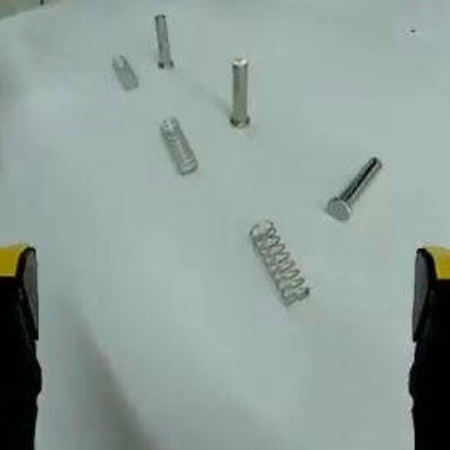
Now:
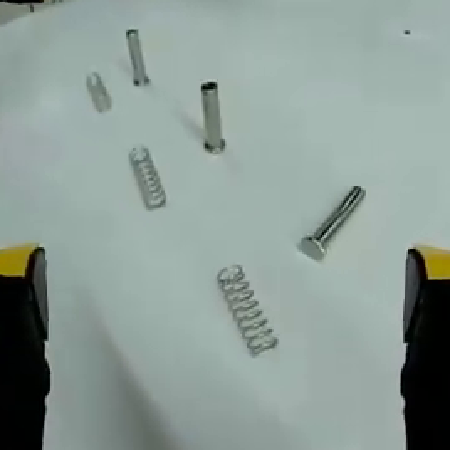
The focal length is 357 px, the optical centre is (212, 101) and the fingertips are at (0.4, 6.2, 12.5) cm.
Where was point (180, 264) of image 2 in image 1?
[213, 223]
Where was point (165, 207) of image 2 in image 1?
[196, 173]
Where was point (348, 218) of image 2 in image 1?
[369, 184]
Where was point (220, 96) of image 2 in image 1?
[247, 76]
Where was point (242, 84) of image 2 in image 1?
[263, 69]
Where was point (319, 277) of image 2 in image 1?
[344, 237]
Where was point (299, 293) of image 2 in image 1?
[327, 248]
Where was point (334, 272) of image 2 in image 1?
[357, 234]
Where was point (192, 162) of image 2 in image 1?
[220, 134]
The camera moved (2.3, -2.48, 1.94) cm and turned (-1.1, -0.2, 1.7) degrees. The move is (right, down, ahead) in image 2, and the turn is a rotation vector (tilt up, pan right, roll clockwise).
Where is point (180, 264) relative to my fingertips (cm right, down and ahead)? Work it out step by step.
Match in image 1: (213, 223)
Lens distortion: too large to triangulate
Estimated depth ≈ 19.6 cm
Right of the camera ≈ -1.9 cm
Down from the camera ≈ 9.7 cm
From the fingertips = (right, down, depth) - fingertips = (-1.9, 9.7, 19.6) - (0.4, 6.2, 12.5) = (-2.3, 3.5, 7.1) cm
Would the fingertips close on that exact spot? no
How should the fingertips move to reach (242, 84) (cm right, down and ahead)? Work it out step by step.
Match in image 1: (263, 69)
Lens distortion: small
With the camera's turn undone = (263, 69) rotated by (1.1, 0.2, -1.7) degrees = (263, 61)
Parallax in y = 61 - 84 = -23 px
Pixels from centre = 61 - 101 = -40 px
Depth = (focal length × move down - pixels from centre × move ahead) / parallax = (357 × (-2.48) - (-40) × 1.94) / (-23) = (-885.36 - (-77.6)) / (-23) = -807.76 / (-23) = 35.1 cm
Right of the camera = (x - centre x) × depth / focal length = (242 - 212) × 35.1 / 357 = 2.9 cm
Down from the camera = (y - centre y) × depth / focal length = (84 - 101) × 35.1 / 357 = -1.7 cm
From the fingertips = (right, down, depth) - fingertips = (2.9, -1.7, 35.1) - (0.4, 6.2, 12.5) = (2.5, -7.9, 22.6) cm
Would the fingertips close on that exact spot? no
